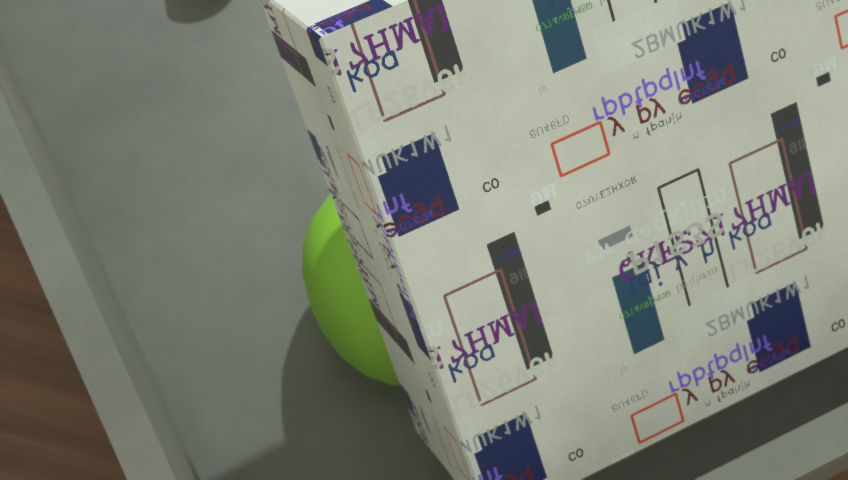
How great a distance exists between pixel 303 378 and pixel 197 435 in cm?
4.3

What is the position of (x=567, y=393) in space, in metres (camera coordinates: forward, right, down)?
(0.499, 0.042, 0.045)

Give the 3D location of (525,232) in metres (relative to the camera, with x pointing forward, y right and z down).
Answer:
(0.476, 0.028, -0.002)

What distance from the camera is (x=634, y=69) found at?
0.47 metres

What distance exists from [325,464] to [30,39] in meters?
0.20

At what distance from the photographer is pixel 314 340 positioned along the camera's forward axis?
61.6cm

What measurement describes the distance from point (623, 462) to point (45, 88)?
0.840 ft

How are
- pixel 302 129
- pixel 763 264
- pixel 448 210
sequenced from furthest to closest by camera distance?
pixel 302 129
pixel 763 264
pixel 448 210

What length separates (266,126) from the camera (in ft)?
2.10

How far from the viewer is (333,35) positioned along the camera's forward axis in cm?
43.7

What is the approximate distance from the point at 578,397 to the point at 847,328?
0.09 meters

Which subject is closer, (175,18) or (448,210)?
(448,210)

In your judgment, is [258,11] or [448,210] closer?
[448,210]

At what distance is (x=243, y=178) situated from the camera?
633 mm

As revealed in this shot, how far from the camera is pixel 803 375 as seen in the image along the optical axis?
0.61 m

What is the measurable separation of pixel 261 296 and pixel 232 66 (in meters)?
0.09

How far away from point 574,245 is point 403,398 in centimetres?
14.6

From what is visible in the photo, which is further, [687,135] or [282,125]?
[282,125]

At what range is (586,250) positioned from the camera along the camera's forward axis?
485 mm

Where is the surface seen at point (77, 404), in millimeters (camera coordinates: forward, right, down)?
(612, -124, 59)

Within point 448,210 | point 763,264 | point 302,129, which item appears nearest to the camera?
point 448,210

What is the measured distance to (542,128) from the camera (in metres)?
0.47

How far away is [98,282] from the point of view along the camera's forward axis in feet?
1.81
